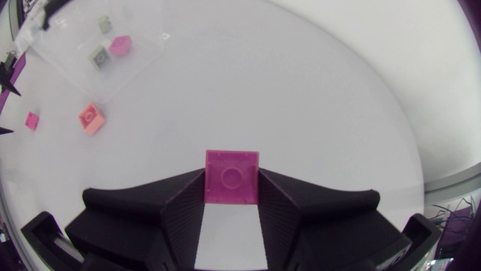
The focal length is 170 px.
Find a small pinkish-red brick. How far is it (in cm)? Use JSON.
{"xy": [231, 169], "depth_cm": 9.7}
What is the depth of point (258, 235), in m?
0.167
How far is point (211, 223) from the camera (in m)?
0.168
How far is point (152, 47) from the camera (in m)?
0.216
